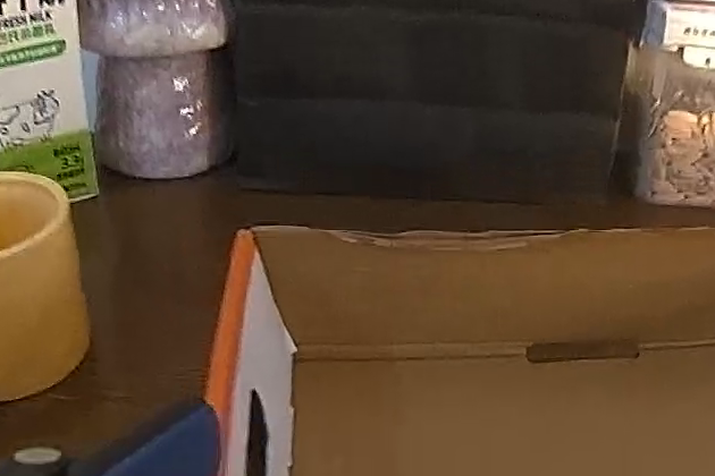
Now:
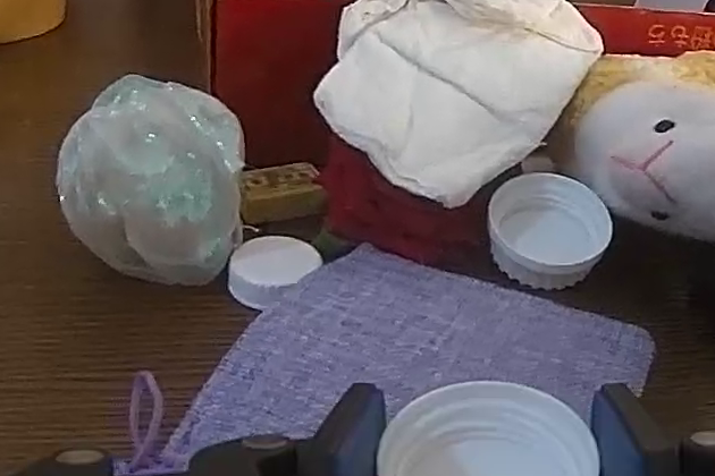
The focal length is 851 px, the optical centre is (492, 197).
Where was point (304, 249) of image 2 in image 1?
out of view
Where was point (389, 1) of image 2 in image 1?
out of view
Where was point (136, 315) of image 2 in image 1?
out of view
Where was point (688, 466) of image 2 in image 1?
on the gripper
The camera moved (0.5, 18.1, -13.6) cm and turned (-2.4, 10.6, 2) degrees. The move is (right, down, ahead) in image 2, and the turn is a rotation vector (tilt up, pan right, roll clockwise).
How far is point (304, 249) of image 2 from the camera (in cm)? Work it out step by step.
In image 1: out of view, so can't triangulate
Depth by eye ≈ 26.4 cm
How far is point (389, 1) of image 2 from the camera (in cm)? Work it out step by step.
In image 1: out of view, so can't triangulate
Depth by eye ≈ 29.8 cm
